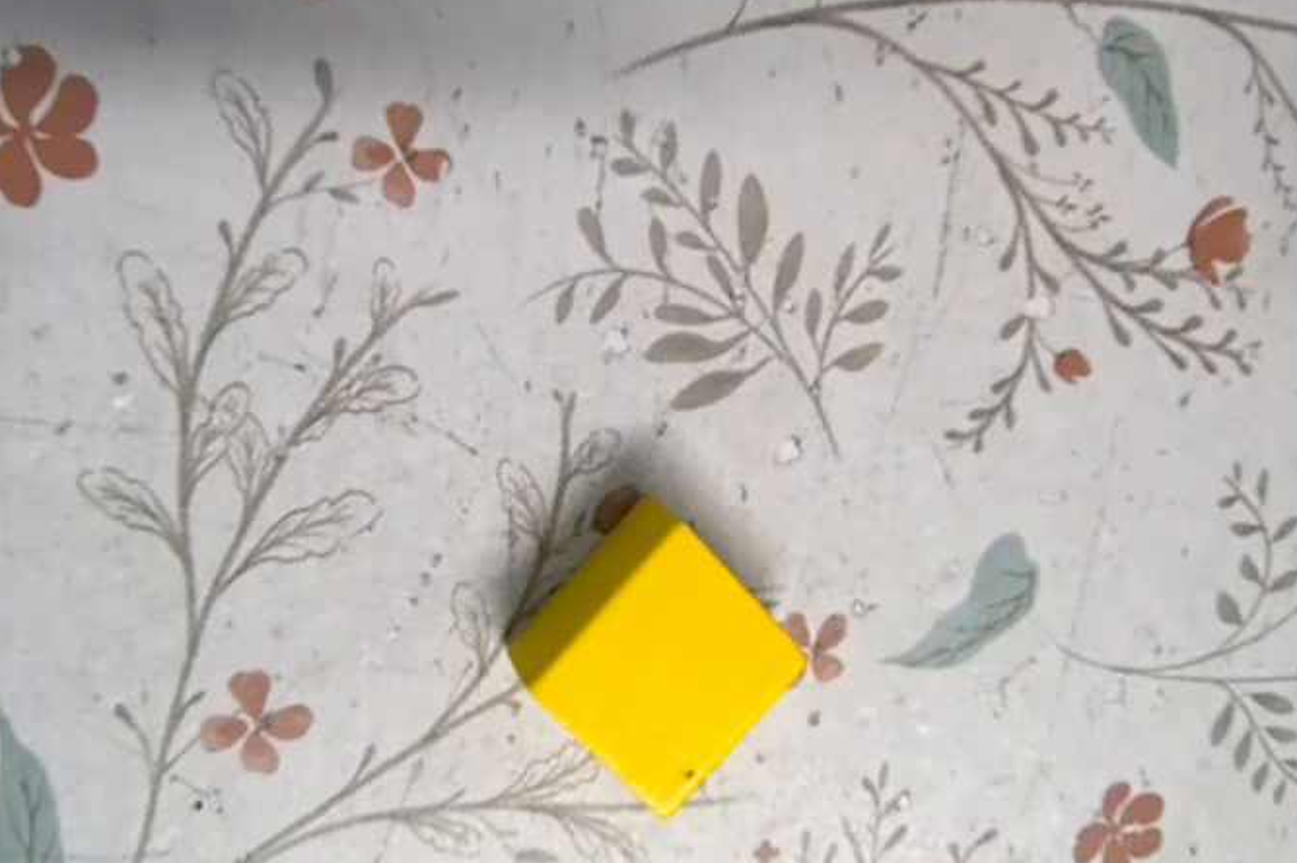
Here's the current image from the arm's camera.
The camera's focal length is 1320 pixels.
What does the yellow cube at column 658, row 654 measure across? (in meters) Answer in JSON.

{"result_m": 0.033}

